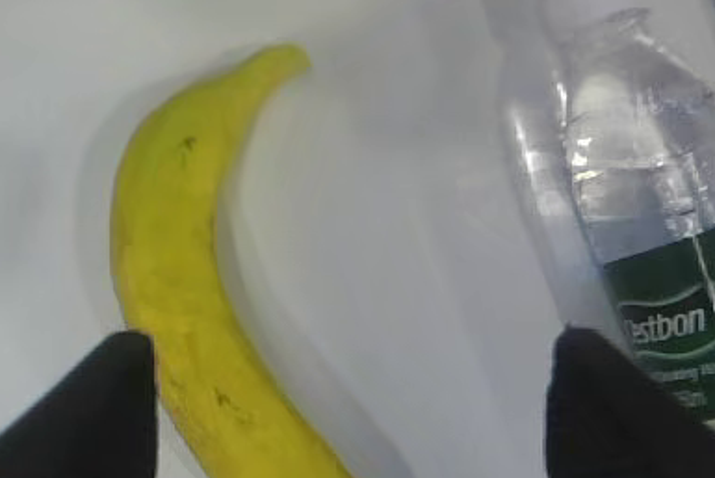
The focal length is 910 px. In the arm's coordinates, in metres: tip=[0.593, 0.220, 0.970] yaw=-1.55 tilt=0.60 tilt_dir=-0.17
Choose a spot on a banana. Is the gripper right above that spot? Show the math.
Banana: pixel (208, 315)
Spot straight below the gripper: (277, 375)
Offset right in the picture ≈ -0.022 m
Offset up in the picture ≈ 0.017 m
Picture right, in the arm's axes = (cos(yaw), sin(yaw)) = (cos(-1.55), sin(-1.55)) = (0.021, -1.000)
Picture up, in the arm's axes = (-sin(yaw), cos(yaw)) = (1.000, 0.021)
Move = offset right × picture right + offset up × picture up = -0.022 × (0.021, -1.000) + 0.017 × (1.000, 0.021) = (0.017, 0.022) m
Target = tip + move = (0.593, 0.220) + (0.017, 0.022) = (0.610, 0.242) m
Distance to move = √(0.017² + 0.022²) = 0.028 m
Lined up (within 0.02 m)? 0.028 ≥ 0.02, so no
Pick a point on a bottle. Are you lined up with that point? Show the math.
Bottle: pixel (691, 279)
Spot straight below the gripper: (277, 375)
Offset right in the picture ≈ 0.123 m
Offset up in the picture ≈ 0.029 m
Picture right, in the arm's axes = (cos(yaw), sin(yaw)) = (cos(-1.55), sin(-1.55)) = (0.021, -1.000)
Picture up, in the arm's axes = (-sin(yaw), cos(yaw)) = (1.000, 0.021)
Move = offset right × picture right + offset up × picture up = 0.123 × (0.021, -1.000) + 0.029 × (1.000, 0.021) = (0.032, -0.122) m
Target = tip + move = (0.593, 0.220) + (0.032, -0.122) = (0.625, 0.098) m
Distance to move = √(0.032² + (-0.122)²) = 0.126 m
Lined up (within 0.02 m)? 0.126 ≥ 0.02, so no
